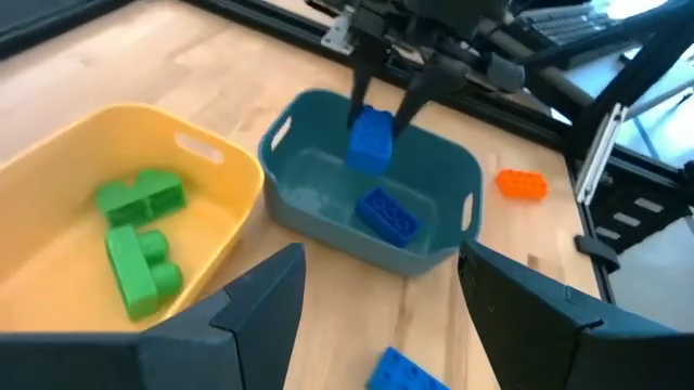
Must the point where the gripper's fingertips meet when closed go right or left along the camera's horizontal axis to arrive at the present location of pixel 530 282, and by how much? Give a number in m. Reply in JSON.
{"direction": "right", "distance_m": 0.028}

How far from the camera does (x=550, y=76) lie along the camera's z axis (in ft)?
2.05

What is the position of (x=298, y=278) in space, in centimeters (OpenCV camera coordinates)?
(-1.4, 2.2, 9.4)

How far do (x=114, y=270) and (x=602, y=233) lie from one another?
775 mm

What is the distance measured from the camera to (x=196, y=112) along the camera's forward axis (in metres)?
0.42

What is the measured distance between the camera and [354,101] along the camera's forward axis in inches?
11.73

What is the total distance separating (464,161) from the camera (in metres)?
0.37

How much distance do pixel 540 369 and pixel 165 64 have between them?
0.52m

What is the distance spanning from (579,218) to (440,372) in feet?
1.09

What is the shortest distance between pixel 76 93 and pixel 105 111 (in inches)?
6.32

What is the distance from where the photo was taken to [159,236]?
27.9 cm

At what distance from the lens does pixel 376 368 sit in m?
0.27

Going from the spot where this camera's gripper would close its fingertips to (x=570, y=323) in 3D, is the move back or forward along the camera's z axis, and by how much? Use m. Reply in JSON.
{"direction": "back", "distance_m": 0.051}

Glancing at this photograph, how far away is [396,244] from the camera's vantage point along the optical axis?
0.36m

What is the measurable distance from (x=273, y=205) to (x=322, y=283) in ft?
0.28

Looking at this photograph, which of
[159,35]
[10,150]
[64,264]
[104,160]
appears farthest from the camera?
[159,35]

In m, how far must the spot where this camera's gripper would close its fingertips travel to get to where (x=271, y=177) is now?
0.20

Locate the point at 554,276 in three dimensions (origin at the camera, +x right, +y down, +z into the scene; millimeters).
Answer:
(240, 92, 408)

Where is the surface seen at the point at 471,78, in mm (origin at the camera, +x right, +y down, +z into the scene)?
(96, -95, 278)

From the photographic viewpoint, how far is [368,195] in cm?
37.3

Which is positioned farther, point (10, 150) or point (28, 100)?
point (28, 100)

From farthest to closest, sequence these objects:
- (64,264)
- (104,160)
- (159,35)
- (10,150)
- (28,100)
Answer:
(159,35) → (28,100) → (10,150) → (104,160) → (64,264)

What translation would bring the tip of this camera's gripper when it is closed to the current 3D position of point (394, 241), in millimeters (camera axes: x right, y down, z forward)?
(35, 24, 246)

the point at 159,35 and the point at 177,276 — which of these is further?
the point at 159,35

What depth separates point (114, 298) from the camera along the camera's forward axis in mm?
265

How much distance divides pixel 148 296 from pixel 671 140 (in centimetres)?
372.9

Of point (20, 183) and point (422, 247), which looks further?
point (422, 247)
